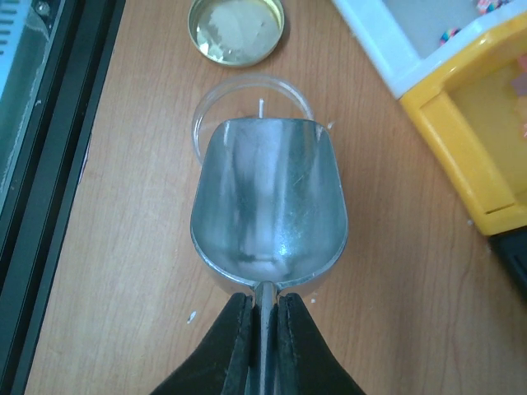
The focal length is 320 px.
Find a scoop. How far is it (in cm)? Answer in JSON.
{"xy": [268, 197], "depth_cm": 12.9}
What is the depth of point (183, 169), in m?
0.271
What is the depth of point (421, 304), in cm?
24.8
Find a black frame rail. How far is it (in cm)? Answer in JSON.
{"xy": [58, 164], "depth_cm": 27.6}
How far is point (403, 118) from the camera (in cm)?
27.5
